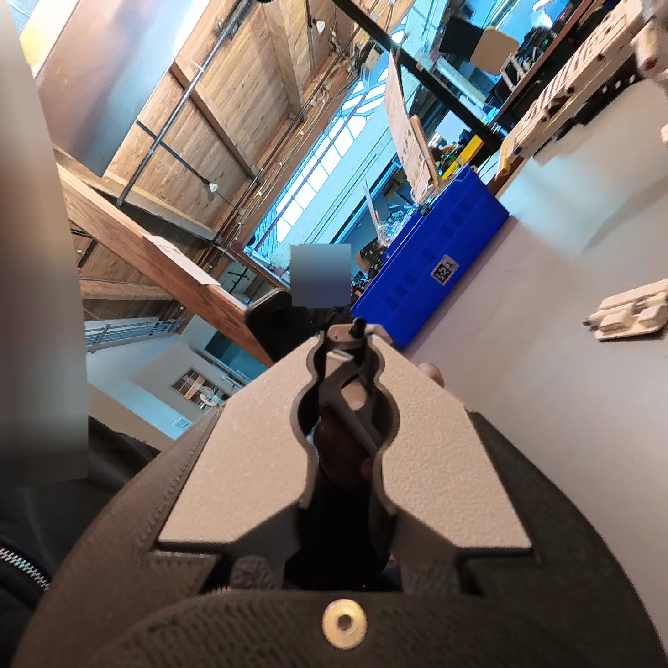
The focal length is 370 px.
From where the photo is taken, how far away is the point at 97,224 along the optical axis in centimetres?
205.1

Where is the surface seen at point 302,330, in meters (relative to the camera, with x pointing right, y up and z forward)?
(-0.026, 0.000, 0.303)

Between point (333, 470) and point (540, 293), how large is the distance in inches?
8.72

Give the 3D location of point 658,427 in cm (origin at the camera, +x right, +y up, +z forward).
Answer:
(12.4, -3.6, 13.3)

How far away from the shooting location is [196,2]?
91.65 inches

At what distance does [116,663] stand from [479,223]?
63.3cm

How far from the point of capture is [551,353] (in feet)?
0.751

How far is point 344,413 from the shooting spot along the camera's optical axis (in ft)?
0.617

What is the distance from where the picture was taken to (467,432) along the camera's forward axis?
0.277 feet

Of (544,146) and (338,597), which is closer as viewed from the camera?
(338,597)

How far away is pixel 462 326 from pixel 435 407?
35.0 centimetres

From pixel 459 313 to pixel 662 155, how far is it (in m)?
0.232

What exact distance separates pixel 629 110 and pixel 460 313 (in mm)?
288

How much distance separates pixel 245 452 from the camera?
0.262 ft

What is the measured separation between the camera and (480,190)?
0.578m

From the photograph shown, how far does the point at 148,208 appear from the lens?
4234 millimetres

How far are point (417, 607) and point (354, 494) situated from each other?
0.707 feet

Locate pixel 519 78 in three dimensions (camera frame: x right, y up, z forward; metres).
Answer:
(1.254, 1.692, 2.619)

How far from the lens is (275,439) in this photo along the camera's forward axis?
83 millimetres

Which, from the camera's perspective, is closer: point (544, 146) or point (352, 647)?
point (352, 647)
